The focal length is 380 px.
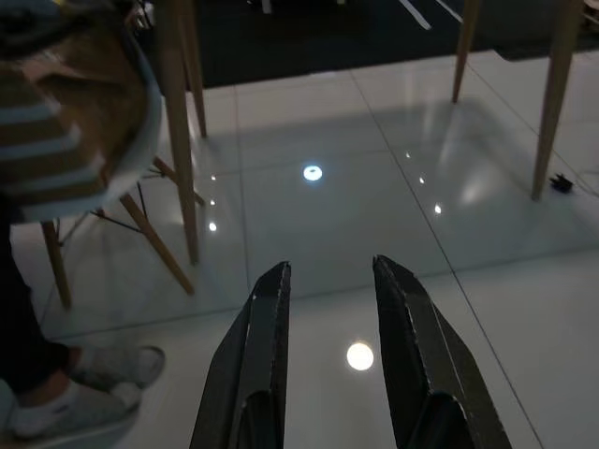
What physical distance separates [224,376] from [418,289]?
49 millimetres

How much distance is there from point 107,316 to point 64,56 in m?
0.612

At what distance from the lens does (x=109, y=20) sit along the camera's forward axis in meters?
0.755

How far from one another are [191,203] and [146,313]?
0.301 meters

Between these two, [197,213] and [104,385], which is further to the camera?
[197,213]

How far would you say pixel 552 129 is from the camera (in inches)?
38.47

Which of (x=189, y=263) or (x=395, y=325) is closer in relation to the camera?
(x=395, y=325)

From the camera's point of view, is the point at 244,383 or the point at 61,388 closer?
the point at 244,383

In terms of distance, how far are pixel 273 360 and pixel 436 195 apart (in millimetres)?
1178

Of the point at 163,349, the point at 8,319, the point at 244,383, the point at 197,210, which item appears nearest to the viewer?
the point at 244,383

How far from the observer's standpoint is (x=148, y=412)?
803mm

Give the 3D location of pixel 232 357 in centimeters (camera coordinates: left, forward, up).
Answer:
(1.4, 7.5, -2.7)

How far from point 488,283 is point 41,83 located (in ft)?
3.263

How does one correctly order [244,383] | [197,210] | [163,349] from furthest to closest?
[197,210] > [163,349] > [244,383]

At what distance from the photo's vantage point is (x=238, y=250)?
1.065 m

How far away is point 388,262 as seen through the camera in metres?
0.111

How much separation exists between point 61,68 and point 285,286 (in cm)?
62.7

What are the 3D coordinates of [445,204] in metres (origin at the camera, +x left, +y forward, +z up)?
(-0.426, 1.143, 0.055)

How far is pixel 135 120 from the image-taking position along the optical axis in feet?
2.512

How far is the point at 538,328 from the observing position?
868 millimetres

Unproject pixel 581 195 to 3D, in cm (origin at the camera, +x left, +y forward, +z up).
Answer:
(-82.9, 113.5, 8.2)

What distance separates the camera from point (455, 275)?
97.7cm

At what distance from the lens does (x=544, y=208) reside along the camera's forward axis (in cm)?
111.1
